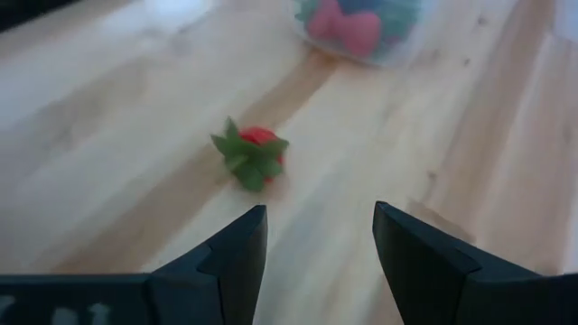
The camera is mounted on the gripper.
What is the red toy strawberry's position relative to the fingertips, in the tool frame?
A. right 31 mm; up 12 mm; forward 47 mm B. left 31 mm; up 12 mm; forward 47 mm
B
